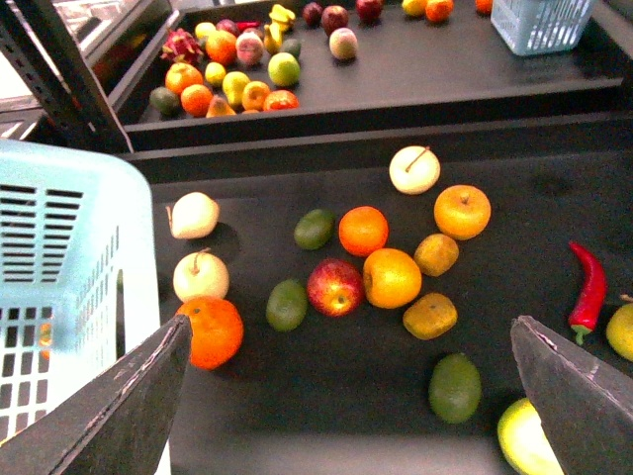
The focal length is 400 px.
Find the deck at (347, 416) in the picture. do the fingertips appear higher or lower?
higher
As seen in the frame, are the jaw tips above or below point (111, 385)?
above
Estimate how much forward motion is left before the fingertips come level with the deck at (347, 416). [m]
0.25 metres
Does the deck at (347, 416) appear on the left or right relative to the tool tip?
right
